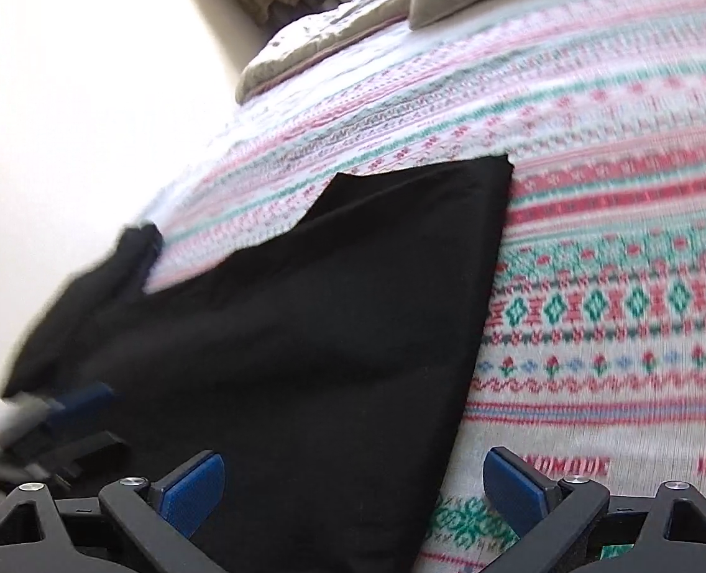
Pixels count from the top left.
Operator: Is point 247,215 farther from the camera than point 426,521? (yes/no)
Robot: Yes
Operator: Tell me how far into the scene point 364,83 sits, measured from the camera. (Unit: centimetres) Number only.
Robot: 66.3
Operator: Can you tell if point 448,52 is closer to the camera than point 689,65? (yes/no)
Robot: No
Operator: From where the camera is, is point 243,130 the more distant one compared to point 693,459? (yes/no)
Robot: Yes
Operator: How far apart, point to point, are point 448,52 and point 247,215 (centimetres)? Number only.
Robot: 33.5
Operator: distance point 693,459 and point 243,130
(Unit: centimetres) Number only.
Robot: 104.2
